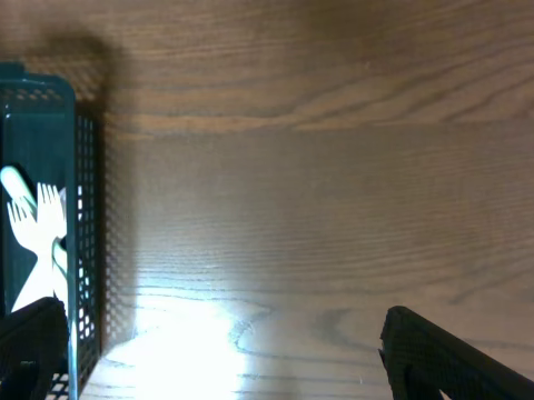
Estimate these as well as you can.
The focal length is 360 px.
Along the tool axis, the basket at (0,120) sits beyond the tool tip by 290 millimetres.
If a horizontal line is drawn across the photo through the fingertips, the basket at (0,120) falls above it.
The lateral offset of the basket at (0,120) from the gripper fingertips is 226 millimetres to the left.
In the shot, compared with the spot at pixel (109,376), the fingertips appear higher.
